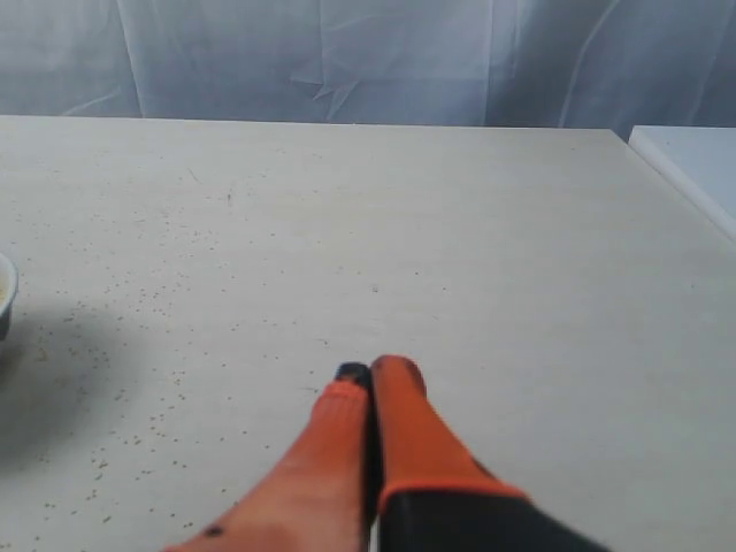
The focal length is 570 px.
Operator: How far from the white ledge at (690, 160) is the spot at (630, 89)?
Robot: 233 mm or so.
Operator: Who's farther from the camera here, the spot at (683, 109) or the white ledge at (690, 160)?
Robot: The spot at (683, 109) sits farther back.
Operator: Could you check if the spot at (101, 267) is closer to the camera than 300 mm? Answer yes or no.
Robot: no
